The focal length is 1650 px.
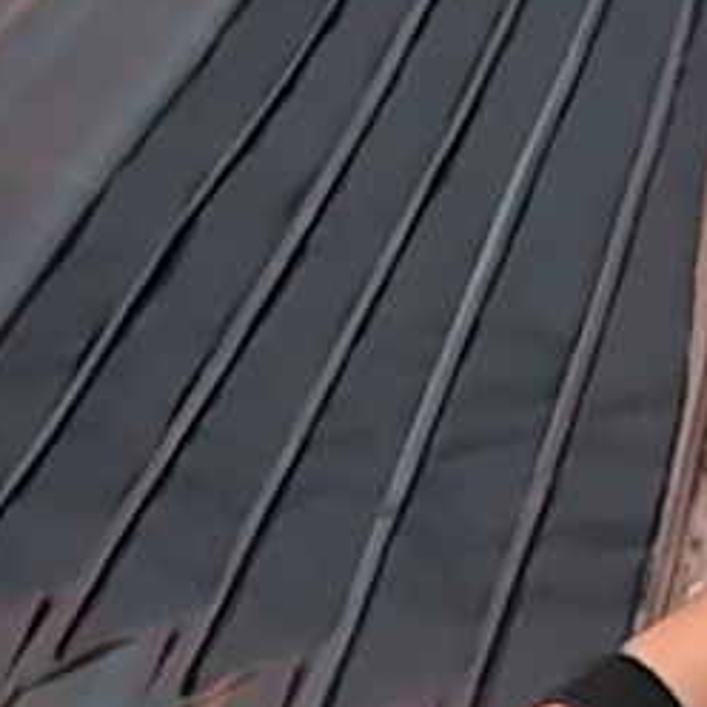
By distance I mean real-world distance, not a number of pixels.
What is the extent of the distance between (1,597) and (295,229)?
238mm

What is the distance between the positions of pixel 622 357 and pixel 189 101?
283mm

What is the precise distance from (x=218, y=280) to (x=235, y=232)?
0.115ft

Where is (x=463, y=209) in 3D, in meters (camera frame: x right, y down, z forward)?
(0.051, -0.067, 0.763)

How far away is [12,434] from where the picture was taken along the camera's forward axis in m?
0.656

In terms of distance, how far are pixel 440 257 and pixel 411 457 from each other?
12.6cm

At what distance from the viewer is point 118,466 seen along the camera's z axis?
0.644 metres

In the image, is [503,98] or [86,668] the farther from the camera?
[503,98]

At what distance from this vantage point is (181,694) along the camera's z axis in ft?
1.823

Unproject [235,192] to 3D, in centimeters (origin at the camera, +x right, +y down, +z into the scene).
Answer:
(-5.4, -7.4, 76.9)

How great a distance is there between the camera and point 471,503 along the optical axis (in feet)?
2.045

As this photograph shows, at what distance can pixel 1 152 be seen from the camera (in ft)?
2.587

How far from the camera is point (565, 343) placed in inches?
27.16

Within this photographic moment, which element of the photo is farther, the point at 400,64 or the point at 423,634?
the point at 400,64

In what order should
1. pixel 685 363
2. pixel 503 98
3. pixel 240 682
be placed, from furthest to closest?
1. pixel 503 98
2. pixel 685 363
3. pixel 240 682

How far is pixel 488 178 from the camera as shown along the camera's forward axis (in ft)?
2.571

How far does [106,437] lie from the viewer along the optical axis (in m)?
0.656

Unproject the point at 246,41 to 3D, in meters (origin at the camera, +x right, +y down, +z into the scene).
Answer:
(-0.056, -0.165, 0.881)

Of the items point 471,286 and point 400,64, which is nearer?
point 471,286

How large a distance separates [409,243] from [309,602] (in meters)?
0.215

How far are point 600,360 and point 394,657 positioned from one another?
6.92 inches

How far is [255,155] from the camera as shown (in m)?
0.796

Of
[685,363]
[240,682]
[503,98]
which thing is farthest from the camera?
[503,98]
